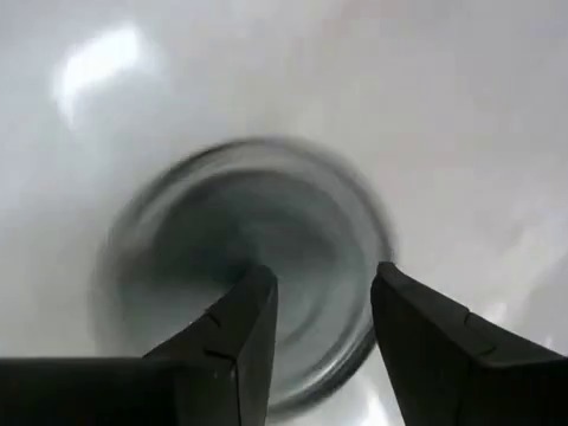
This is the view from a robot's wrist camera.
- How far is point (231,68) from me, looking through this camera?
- 13.9 cm.
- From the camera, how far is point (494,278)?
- 19.7 cm.
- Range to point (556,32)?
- 18.6 cm.
